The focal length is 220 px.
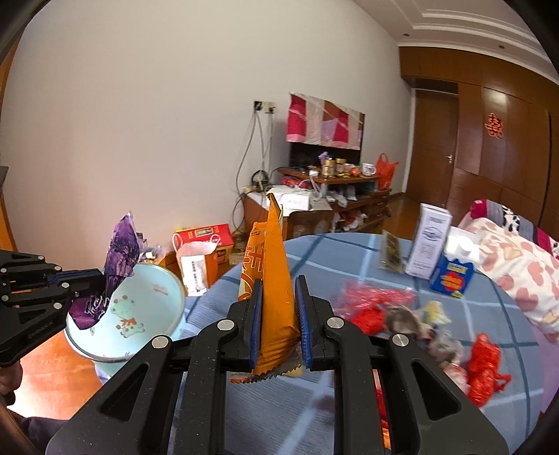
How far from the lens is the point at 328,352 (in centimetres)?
6.5

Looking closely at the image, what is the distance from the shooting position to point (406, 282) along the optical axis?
32.7cm

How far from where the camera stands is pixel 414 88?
2.716 metres

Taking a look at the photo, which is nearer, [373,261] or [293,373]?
[293,373]

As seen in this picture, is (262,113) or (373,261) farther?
(262,113)

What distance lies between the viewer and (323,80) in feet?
5.278

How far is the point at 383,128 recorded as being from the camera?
8.136 ft

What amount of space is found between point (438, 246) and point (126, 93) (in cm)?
149.3

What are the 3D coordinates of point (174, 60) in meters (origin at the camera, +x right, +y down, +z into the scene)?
(-0.620, -1.035, 0.902)

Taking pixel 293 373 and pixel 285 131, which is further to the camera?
pixel 285 131

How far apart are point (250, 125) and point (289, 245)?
126.0cm

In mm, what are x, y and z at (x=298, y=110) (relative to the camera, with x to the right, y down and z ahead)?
(157, -831, 1336)

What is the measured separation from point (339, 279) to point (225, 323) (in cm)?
29.2

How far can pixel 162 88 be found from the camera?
3.111ft

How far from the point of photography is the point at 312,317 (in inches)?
3.26

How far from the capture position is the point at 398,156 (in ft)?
9.943

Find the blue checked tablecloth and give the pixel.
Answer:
(314, 417)

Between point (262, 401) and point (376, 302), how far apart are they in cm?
17.6

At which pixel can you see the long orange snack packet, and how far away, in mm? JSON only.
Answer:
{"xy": [276, 280], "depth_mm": 114}
